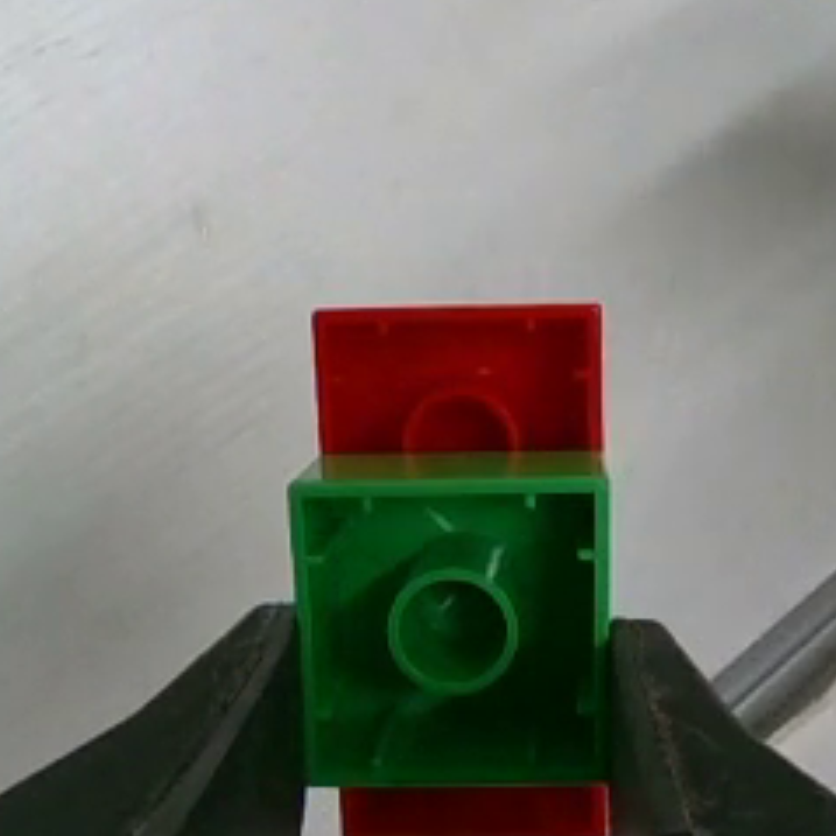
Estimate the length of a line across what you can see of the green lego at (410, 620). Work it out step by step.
Actual span ≈ 3.1 cm
Opposite edges: (302, 620), (606, 620)
Span in the image = 606 - 302 = 304 px
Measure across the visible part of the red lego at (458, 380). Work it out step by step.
Actual span ≈ 3.1 cm
Opposite edges: (320, 384), (600, 377)
Span in the image = √((600 - 320)² + (384 - 377)²) = 280 px
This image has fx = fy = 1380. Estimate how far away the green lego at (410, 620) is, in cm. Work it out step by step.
Depth = focal length × actual span / span in the image = 1380 × 3.1 / 304 = 14.1 cm
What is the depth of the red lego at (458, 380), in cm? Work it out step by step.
Depth = focal length × actual span / span in the image = 1380 × 3.1 / 280 = 15.3 cm
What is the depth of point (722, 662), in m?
0.435
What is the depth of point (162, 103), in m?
0.316
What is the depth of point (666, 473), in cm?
40.8
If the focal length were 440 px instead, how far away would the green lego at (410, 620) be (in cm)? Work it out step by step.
Depth = focal length × actual span / span in the image = 440 × 3.1 / 304 = 4.5 cm
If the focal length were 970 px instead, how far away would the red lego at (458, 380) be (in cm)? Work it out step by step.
Depth = focal length × actual span / span in the image = 970 × 3.1 / 280 = 10.7 cm
